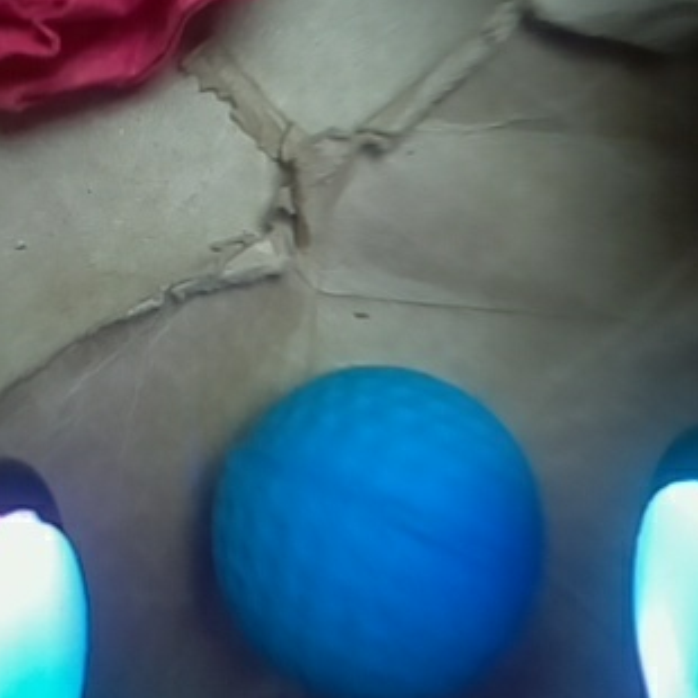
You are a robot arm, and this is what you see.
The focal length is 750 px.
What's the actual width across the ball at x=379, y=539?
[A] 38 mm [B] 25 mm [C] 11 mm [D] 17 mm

A

